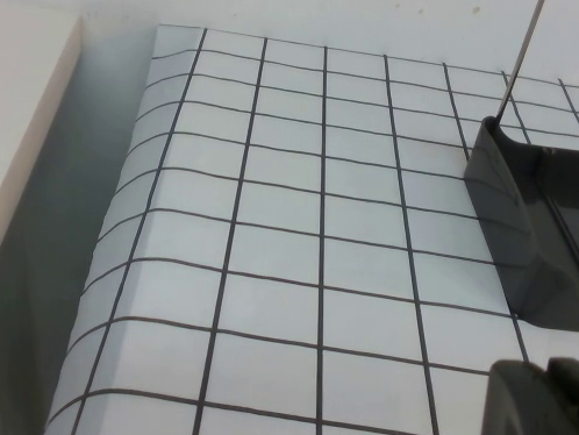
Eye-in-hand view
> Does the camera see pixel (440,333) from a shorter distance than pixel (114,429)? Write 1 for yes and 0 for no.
0
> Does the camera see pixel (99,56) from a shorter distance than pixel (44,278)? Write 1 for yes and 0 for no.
1
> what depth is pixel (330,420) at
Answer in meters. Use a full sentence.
The z-distance from the camera to pixel (330,420) is 0.286 meters.
